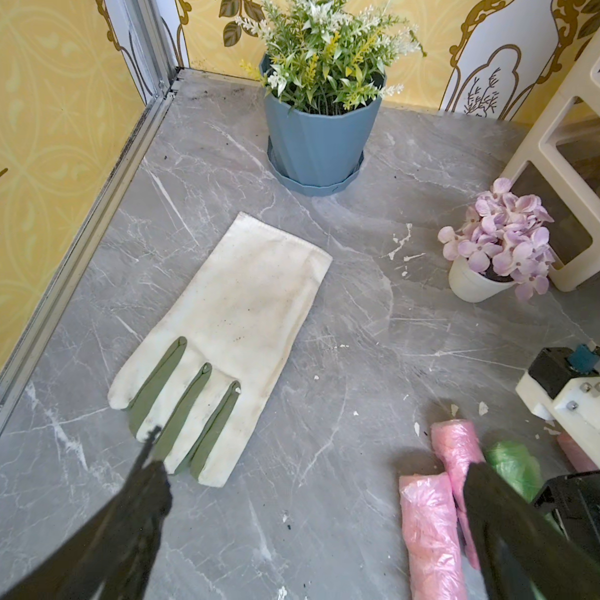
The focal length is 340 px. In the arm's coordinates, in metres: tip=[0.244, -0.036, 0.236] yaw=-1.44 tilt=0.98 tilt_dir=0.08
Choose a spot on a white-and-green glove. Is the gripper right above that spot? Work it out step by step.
White-and-green glove: at (223, 333)
Where the gripper would land: (294, 487)
Offset right in the image ≈ -0.076 m
Offset up in the image ≈ 0.130 m
Image right, in the arm's axes = (cos(yaw), sin(yaw)) = (cos(-1.44), sin(-1.44)) = (0.130, -0.991)
Image up, in the arm's axes = (-sin(yaw), cos(yaw)) = (0.991, 0.130)
Move = offset right × image right + offset up × image up = -0.076 × (0.130, -0.991) + 0.130 × (0.991, 0.130) = (0.119, 0.092) m
Goal = tip + move = (0.244, -0.036) + (0.119, 0.092) = (0.363, 0.056) m
Length of the move = √(0.119² + 0.092²) = 0.150 m
Lined up (within 0.02 m)? 0.150 ≥ 0.02, so no
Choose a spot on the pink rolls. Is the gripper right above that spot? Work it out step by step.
Pink rolls: at (428, 524)
Where the gripper would land: (294, 487)
Offset right in the image ≈ 0.105 m
Offset up in the image ≈ -0.025 m
Image right, in the arm's axes = (cos(yaw), sin(yaw)) = (cos(-1.44), sin(-1.44)) = (0.130, -0.991)
Image up, in the arm's axes = (-sin(yaw), cos(yaw)) = (0.991, 0.130)
Move = offset right × image right + offset up × image up = 0.105 × (0.130, -0.991) + (-0.025) × (0.991, 0.130) = (-0.011, -0.107) m
Goal = tip + move = (0.244, -0.036) + (-0.011, -0.107) = (0.233, -0.143) m
Length of the move = √((-0.011)² + (-0.107)²) = 0.108 m
Lined up (within 0.02 m)? 0.108 ≥ 0.02, so no
